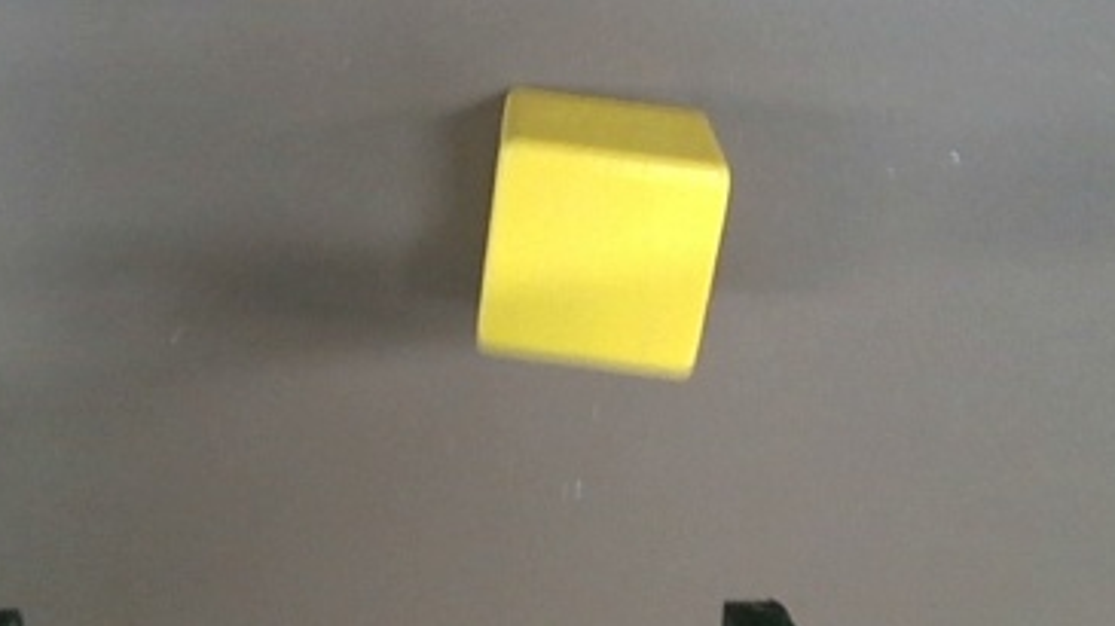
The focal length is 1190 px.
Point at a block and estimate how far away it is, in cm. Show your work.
Position in the image: (603, 230)
Endpoints: (491, 218), (718, 250)
Apparent span = √((718 - 491)² + (250 - 218)²) = 229 px
Actual span ≈ 5.0 cm
Depth = focal length · actual span / apparent span = 1190 · 5.0 / 229 = 26.0 cm
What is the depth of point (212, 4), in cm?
30.3
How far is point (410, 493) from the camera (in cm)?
34.3
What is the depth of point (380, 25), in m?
0.301
